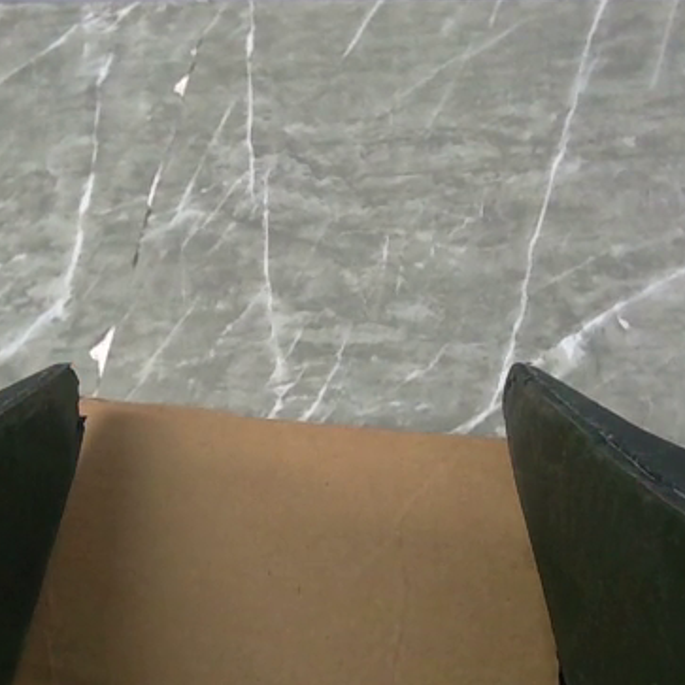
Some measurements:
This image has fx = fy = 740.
Laterally, the cardboard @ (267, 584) lies away from the gripper tips by 3mm left.
The picture puts the cardboard at a depth of 134mm.
